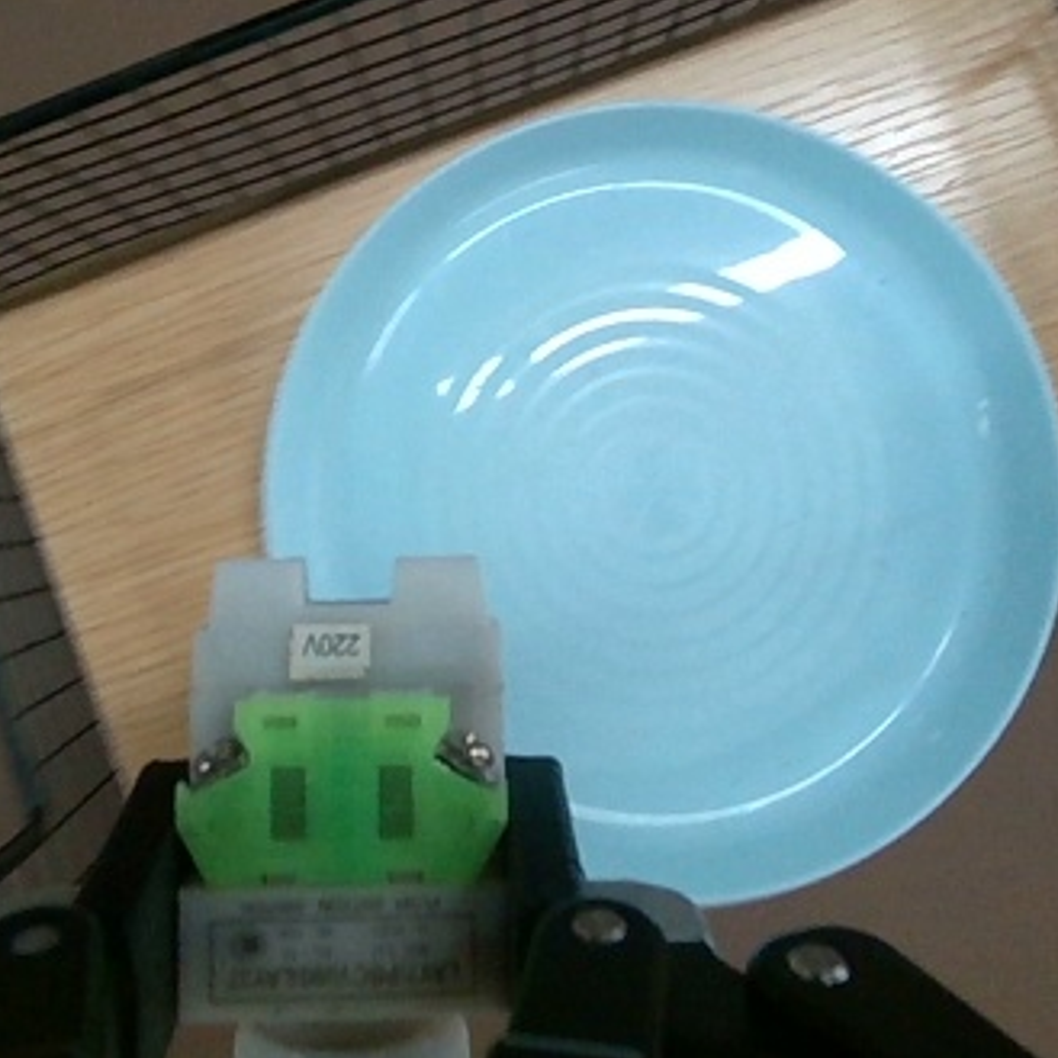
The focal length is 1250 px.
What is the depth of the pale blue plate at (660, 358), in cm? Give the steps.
Actual size ≈ 18.4 cm
Opposite edges: (414, 191), (980, 757)
Size in pixels = √((980 - 414)² + (757 - 191)²) = 800 px
Depth = focal length × actual size / size in pixels = 1250 × 18.4 / 800 = 28.8 cm
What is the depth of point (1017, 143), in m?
0.31
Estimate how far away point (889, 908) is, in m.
0.45
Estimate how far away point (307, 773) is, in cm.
14.0
